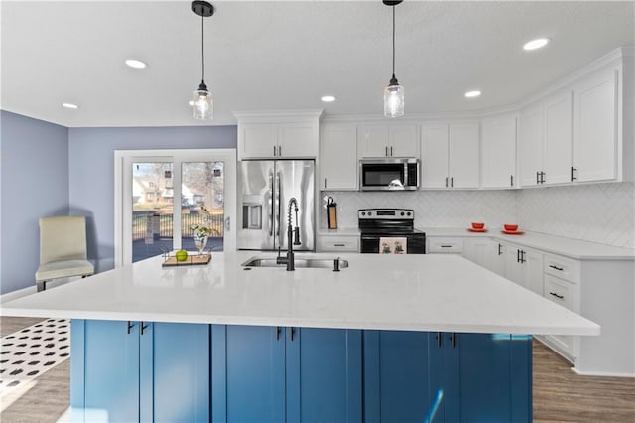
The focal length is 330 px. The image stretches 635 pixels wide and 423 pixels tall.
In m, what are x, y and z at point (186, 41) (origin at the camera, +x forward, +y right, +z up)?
(2.29, -0.91, 1.18)

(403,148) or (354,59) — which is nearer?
(354,59)

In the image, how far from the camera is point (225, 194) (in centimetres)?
471

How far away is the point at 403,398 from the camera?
1421 millimetres

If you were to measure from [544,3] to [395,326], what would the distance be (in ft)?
6.64

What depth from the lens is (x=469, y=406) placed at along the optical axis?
1.41 m

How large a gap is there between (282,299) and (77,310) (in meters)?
0.83

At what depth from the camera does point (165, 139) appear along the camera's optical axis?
4.77 m

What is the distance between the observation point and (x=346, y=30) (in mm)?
2160

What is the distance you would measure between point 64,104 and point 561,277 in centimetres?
529

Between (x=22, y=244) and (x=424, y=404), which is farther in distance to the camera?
(x=22, y=244)

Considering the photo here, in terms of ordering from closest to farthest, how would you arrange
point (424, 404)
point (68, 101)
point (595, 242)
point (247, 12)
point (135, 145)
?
point (424, 404), point (247, 12), point (595, 242), point (68, 101), point (135, 145)

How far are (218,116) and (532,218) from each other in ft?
13.6

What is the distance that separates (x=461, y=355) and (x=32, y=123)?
5.54m

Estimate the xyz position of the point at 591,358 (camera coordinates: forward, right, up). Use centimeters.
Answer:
(251, 209, -112)

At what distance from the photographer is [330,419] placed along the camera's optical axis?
1435 mm

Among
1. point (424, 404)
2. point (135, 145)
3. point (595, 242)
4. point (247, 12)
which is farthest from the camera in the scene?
point (135, 145)

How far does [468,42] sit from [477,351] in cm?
205

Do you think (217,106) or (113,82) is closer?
(113,82)

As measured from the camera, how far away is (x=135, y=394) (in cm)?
152

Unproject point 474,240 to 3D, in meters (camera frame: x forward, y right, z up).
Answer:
(3.85, 1.84, -0.34)

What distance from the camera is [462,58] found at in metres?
2.59

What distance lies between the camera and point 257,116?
13.4ft
